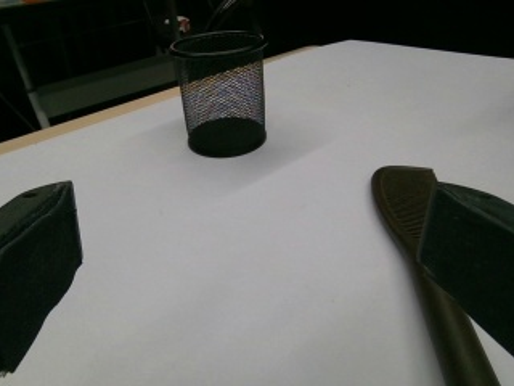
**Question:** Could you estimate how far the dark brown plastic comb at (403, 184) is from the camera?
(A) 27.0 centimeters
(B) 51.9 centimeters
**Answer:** (A)

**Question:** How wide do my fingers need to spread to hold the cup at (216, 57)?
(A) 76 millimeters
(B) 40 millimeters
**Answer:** (A)

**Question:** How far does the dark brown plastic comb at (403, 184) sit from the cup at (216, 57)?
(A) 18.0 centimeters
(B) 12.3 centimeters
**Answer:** (A)

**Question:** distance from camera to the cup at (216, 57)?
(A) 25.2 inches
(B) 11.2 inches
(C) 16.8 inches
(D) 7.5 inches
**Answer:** (B)

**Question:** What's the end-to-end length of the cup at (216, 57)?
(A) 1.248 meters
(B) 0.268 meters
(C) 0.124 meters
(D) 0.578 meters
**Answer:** (C)

